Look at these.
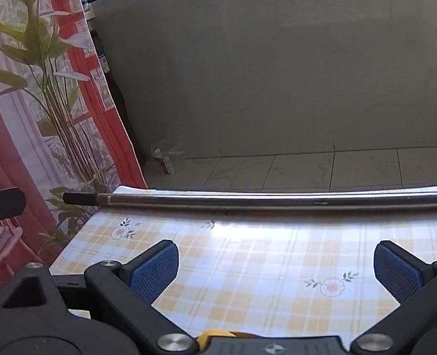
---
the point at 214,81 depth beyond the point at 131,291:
4.9ft
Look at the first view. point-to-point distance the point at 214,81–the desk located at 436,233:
4.4ft
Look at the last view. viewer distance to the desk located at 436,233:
1.3ft
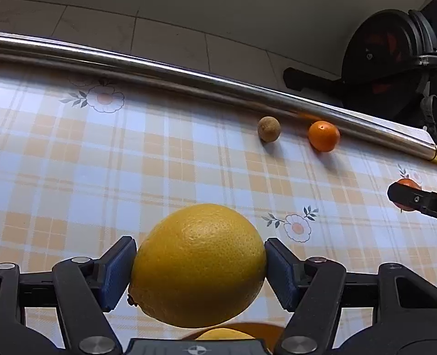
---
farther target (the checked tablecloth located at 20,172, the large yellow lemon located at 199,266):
the checked tablecloth
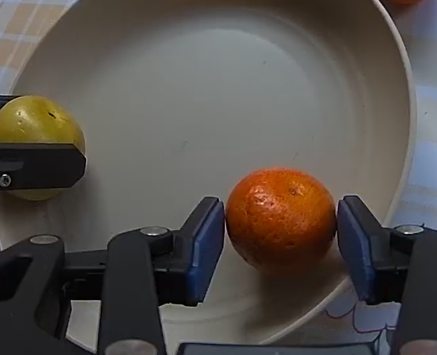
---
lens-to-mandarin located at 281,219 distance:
0.5ft
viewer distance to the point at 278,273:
0.5ft
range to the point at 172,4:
0.8ft
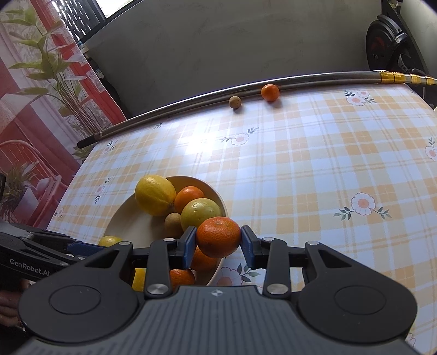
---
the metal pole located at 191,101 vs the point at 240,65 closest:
the metal pole located at 191,101
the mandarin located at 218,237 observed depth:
0.4ft
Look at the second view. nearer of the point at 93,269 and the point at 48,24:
the point at 93,269
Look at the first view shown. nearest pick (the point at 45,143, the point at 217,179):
the point at 45,143
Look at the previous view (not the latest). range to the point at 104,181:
0.8ft
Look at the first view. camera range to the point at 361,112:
4.6ft
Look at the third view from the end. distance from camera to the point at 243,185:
1.1ft
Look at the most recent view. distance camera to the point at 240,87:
1.4ft
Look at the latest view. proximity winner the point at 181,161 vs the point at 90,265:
the point at 90,265
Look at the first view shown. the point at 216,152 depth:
5.9ft
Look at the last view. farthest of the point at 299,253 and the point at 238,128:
the point at 238,128
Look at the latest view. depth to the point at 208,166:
1.1ft
